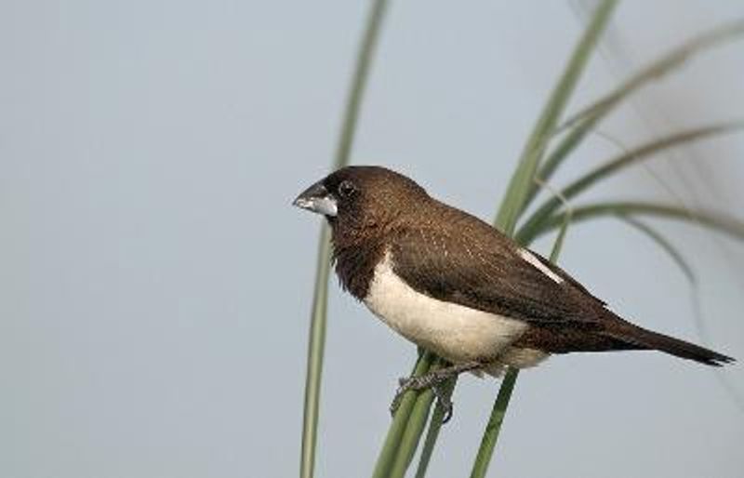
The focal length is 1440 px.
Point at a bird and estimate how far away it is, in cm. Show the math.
Position in the image: (464, 285)
Opposite edges: (293, 203), (724, 363)
Size in the image = √((724 - 293)² + (363 - 203)²) = 460 px
Real size ≈ 10.9 cm
Depth = focal length × real size / size in the image = 1440 × 10.9 / 460 = 34.1 cm
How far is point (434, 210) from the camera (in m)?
0.360
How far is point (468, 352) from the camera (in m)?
0.337
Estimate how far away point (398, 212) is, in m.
0.364
